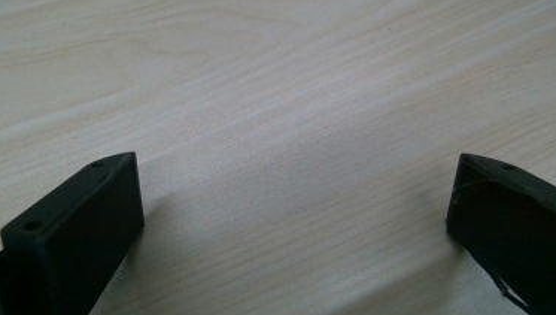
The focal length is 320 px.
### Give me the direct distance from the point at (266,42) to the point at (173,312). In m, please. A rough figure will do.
0.10

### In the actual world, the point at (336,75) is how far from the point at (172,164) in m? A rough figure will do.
0.07

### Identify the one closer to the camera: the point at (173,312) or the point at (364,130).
point at (173,312)

